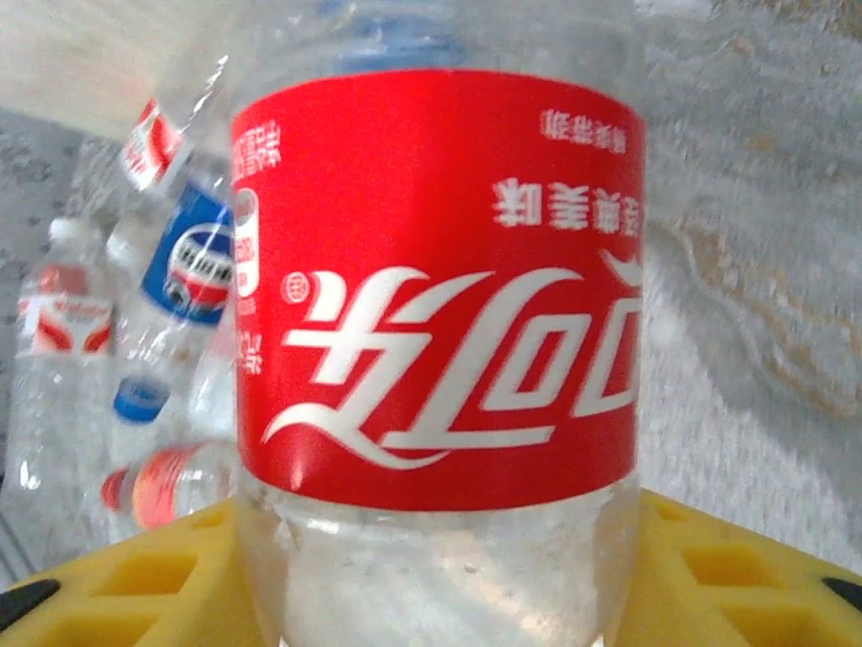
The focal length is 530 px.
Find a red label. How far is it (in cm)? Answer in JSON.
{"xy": [438, 306], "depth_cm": 5.4}
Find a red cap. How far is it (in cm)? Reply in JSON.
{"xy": [109, 502], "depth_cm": 34.6}
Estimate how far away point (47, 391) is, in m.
0.421
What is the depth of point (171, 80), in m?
0.345
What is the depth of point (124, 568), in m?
0.067
